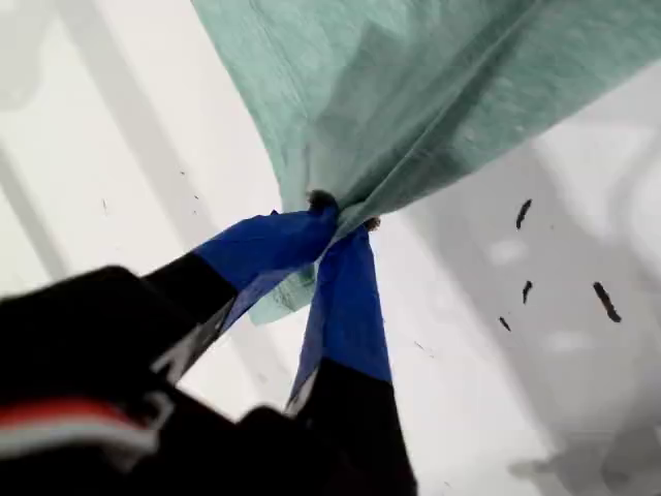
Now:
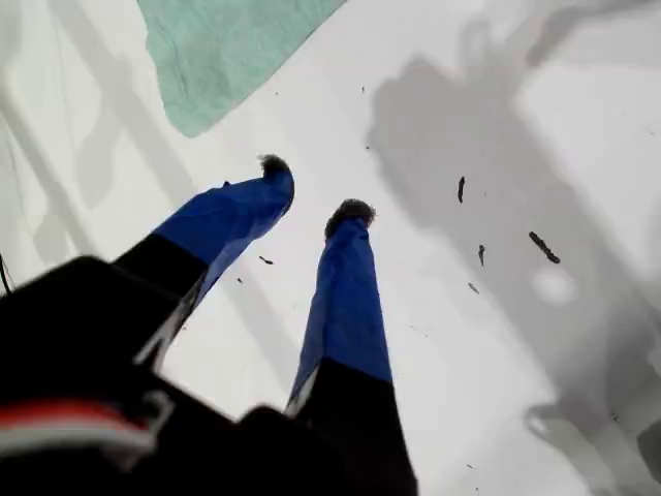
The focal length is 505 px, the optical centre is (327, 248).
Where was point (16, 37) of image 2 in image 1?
out of view
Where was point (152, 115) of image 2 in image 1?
[91, 14]
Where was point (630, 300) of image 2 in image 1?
out of view
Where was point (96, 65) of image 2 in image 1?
out of view
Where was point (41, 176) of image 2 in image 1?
out of view
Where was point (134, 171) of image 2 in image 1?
[63, 80]
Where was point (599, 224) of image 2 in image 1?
out of view
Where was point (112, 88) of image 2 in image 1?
out of view
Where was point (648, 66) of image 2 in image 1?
out of view
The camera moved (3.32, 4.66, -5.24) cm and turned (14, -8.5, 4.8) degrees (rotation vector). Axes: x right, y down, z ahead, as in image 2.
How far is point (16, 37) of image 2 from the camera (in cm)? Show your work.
In image 1: out of view, so can't triangulate
Estimated depth ≈ 40.8 cm
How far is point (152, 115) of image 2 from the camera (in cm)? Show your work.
In image 1: (91, 14)
Lens distortion: small
Corrected for the turn = (91, 14) rotated by (-14, 8.5, -4.8) degrees = (179, 174)
Shift in y = 174 - 115 = 59 px
Pixels from centre = 174 - 248 = -74 px
Depth = (focal length · move down - pixels from centre · move ahead) / shift = (505 · 4.66 - (-74) · (-5.24)) / 59 = (2353.3 - 387.76) / 59 = 1965.54 / 59 = 33.3 cm
